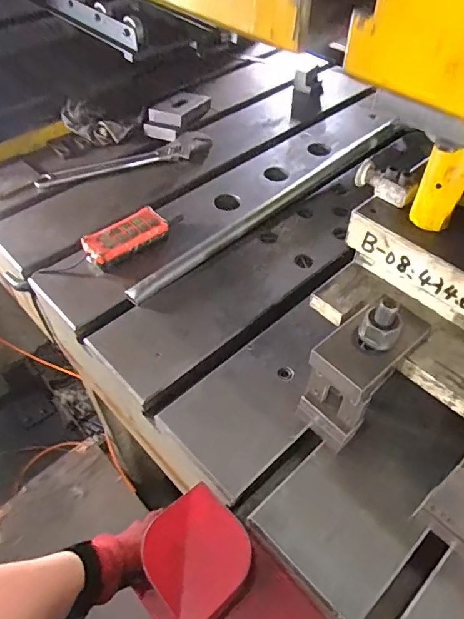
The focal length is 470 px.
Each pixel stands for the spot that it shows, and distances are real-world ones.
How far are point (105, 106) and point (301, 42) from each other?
124.0 centimetres

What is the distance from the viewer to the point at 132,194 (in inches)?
42.63

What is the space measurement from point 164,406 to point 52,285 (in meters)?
0.392

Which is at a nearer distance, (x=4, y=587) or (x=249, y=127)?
(x=4, y=587)

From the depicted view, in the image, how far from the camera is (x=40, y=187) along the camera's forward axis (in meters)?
1.116

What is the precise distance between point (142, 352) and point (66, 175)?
1.894 ft

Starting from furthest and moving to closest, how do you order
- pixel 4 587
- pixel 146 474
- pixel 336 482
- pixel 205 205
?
pixel 146 474
pixel 205 205
pixel 336 482
pixel 4 587

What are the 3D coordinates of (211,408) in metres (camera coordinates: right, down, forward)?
(-0.032, 0.154, 0.723)

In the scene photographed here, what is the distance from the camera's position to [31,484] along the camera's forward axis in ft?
4.779

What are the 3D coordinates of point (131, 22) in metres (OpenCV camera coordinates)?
(-0.195, -0.554, 0.899)

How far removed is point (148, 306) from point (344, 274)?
1.177 ft

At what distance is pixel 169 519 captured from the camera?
0.555 m

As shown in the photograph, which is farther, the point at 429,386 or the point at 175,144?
the point at 175,144

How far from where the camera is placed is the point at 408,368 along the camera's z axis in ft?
2.018

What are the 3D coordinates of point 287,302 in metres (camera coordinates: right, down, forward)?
(0.103, -0.012, 0.866)

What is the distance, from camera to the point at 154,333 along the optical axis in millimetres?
834

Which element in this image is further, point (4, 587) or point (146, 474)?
point (146, 474)

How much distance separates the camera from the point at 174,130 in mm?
1265

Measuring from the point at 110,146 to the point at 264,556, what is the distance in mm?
1150

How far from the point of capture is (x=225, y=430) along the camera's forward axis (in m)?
0.715

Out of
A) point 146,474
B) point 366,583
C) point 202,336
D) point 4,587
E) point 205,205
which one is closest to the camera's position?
point 4,587

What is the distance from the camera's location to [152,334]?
83.4 cm

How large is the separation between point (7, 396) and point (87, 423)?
1.880ft
